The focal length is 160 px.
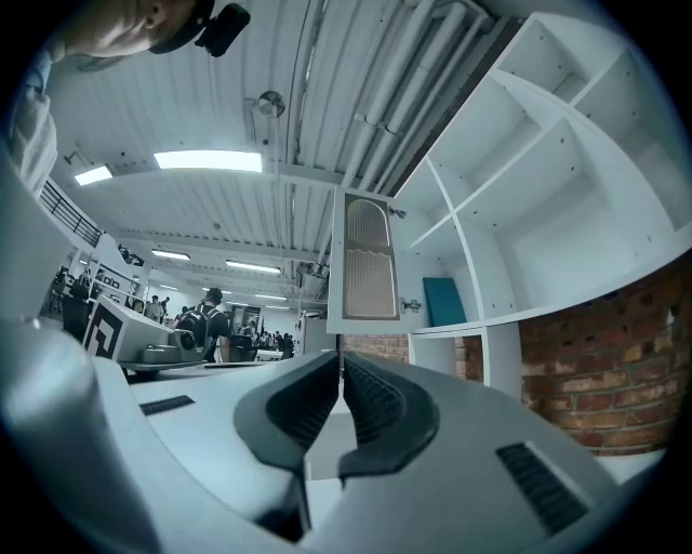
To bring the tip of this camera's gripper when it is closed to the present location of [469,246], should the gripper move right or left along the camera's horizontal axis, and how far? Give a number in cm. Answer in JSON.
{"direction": "right", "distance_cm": 34.0}

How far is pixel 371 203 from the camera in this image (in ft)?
2.385

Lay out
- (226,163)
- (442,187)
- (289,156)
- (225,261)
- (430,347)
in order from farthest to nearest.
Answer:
(225,261) > (289,156) > (226,163) > (430,347) > (442,187)

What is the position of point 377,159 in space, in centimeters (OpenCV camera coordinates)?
(25.3, -90.1, 112.6)

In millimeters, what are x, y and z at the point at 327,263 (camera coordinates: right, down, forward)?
(-346, -193, 3002)

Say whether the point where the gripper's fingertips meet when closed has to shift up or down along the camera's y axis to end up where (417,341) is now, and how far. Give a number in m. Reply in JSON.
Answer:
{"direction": "down", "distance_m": 0.190}

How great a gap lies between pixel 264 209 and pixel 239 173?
2.297ft

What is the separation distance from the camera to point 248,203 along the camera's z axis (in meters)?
1.992

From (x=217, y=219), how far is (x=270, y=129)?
1.855m

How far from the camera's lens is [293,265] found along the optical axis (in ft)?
10.867

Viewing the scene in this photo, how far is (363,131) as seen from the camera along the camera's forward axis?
36.93 inches

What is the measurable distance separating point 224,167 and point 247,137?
37.8 centimetres

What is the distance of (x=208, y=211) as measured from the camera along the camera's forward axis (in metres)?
2.039

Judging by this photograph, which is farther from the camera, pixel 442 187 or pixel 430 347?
pixel 430 347

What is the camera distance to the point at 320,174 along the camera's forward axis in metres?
1.569

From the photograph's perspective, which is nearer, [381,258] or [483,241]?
[483,241]

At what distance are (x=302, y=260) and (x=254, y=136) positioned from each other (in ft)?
7.033

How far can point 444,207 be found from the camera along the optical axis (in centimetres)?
70.3

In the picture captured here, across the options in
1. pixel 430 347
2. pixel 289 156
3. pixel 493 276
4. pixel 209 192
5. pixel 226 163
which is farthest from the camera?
pixel 209 192

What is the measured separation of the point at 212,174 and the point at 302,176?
1.159 metres

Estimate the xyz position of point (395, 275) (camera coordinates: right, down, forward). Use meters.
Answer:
(0.190, 0.006, 0.613)

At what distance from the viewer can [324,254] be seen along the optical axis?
2828 millimetres

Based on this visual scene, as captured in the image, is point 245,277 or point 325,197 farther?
point 245,277

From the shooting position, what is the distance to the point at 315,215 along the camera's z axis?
90.01 inches

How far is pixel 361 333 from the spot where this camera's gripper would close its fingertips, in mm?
425

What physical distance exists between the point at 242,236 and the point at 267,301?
4.768ft

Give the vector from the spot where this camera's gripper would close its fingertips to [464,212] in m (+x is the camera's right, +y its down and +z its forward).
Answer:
(0.355, -0.233, 0.297)
